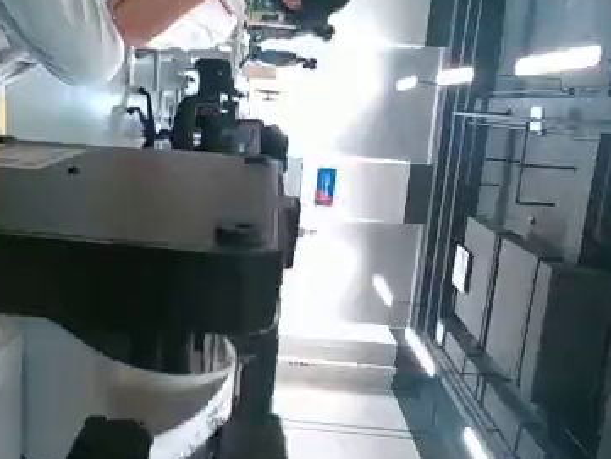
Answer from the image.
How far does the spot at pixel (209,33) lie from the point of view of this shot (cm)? approximately 147.6 centimetres
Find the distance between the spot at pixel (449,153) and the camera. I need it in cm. approximately 685.3 centimetres
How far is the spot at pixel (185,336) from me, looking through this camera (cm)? approximately 16.7 centimetres
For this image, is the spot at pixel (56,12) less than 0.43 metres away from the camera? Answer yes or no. no
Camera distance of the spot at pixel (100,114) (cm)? approximately 355.4 centimetres
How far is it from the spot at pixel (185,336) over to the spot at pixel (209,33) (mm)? approximately 1405 millimetres
